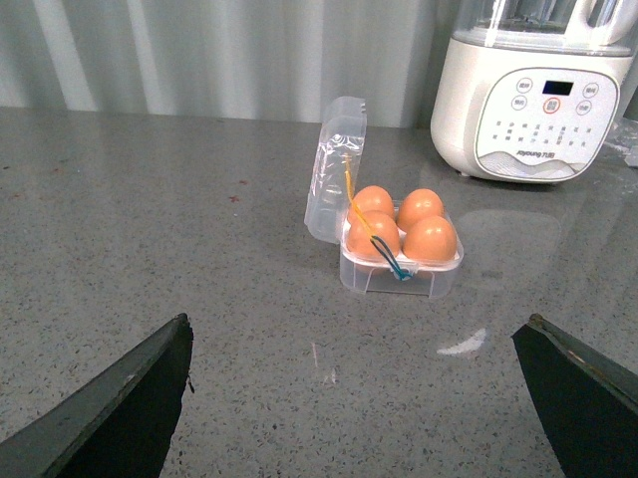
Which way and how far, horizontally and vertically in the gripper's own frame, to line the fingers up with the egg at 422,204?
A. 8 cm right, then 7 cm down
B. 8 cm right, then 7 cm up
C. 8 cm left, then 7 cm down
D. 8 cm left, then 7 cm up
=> A.
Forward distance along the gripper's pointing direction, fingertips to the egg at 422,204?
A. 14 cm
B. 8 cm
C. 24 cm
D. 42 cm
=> C.
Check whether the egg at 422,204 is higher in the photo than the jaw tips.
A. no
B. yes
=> B.
